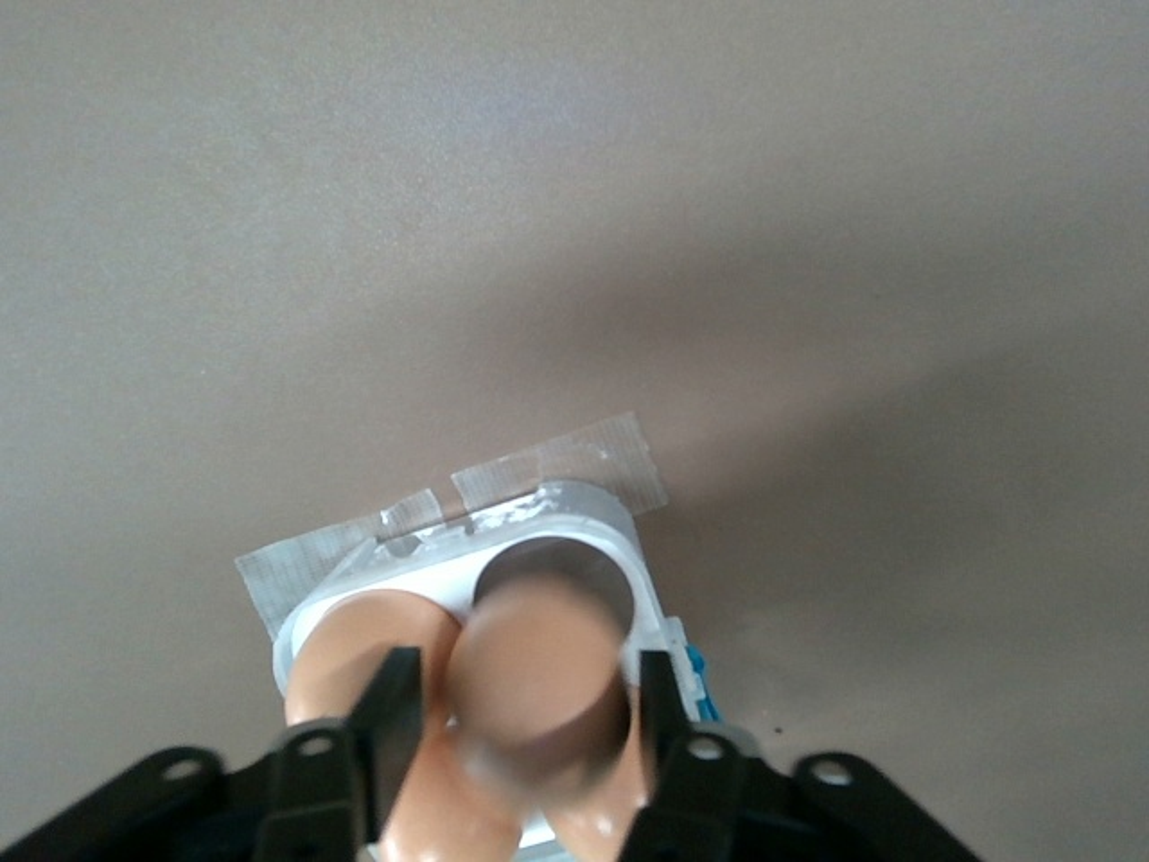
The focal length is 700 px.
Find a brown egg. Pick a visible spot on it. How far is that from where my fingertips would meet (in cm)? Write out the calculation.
Where the fingertips would meet: pixel (533, 686), depth ≈ 16.4 cm
Brown egg: pixel (535, 690), depth ≈ 15.0 cm
Ahead = object depth - fingertip depth = 15.0 - 16.4 = -1.4 cm
Right of the fingertips ≈ 0.2 cm
Down from the fingertips ≈ -0.4 cm
Total distance = √(ahead² + right² + down²) = √((-1.4)² + 0.2² + (-0.4)²) = 1.5 cm
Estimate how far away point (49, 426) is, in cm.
20.5
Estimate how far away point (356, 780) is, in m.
0.113
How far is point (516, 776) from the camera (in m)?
0.145
